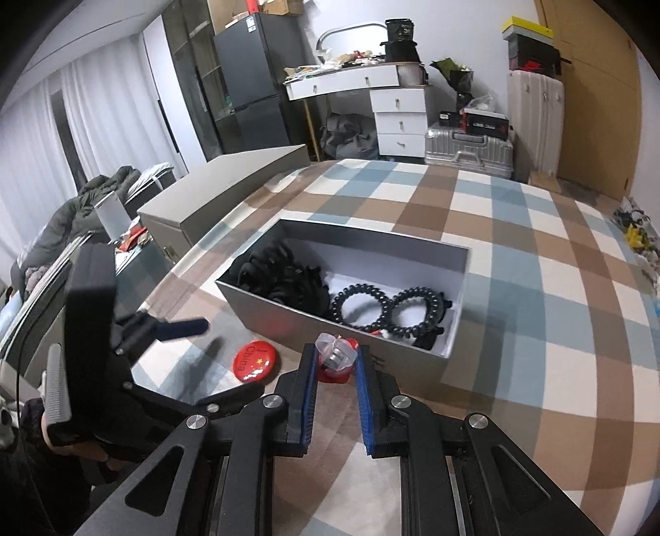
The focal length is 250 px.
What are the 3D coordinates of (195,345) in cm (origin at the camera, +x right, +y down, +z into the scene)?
(-14.8, 6.1, 23.0)

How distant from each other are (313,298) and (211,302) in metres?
0.142

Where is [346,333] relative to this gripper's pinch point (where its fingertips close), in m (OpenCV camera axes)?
(0.004, -0.010, 0.014)

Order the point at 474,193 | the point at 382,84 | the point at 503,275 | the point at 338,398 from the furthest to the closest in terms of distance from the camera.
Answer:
the point at 382,84 → the point at 474,193 → the point at 503,275 → the point at 338,398

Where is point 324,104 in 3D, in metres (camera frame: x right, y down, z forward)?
(-0.118, -1.571, 1.782)

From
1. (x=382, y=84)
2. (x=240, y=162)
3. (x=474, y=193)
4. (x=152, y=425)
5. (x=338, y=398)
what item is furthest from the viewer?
(x=382, y=84)

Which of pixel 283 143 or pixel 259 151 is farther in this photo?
pixel 283 143

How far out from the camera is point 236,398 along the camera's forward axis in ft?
0.493

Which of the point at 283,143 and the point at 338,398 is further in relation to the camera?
the point at 283,143

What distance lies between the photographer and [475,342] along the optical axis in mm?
184

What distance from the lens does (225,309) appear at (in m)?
0.259

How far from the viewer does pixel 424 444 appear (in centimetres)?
5.7

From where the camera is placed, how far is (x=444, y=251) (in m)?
0.182

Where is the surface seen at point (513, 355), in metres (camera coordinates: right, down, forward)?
(0.144, 0.056, 0.167)

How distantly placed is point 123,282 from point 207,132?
222.6 cm

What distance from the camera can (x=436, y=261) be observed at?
0.632 ft

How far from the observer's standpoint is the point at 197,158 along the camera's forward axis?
91.62 inches

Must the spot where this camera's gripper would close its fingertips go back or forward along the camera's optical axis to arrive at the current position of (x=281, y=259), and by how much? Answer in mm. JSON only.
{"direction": "forward", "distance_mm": 59}

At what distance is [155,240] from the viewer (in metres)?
0.625

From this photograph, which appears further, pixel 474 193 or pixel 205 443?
pixel 474 193

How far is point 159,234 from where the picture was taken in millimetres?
525

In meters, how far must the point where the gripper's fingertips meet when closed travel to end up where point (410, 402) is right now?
0.057

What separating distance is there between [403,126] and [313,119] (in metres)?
0.788

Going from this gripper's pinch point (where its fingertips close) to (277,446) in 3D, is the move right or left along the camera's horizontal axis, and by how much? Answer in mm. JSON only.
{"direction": "left", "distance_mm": 19}

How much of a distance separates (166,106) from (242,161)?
2727 millimetres

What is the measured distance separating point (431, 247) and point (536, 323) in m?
0.128

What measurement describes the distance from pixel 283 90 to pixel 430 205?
71.03 inches
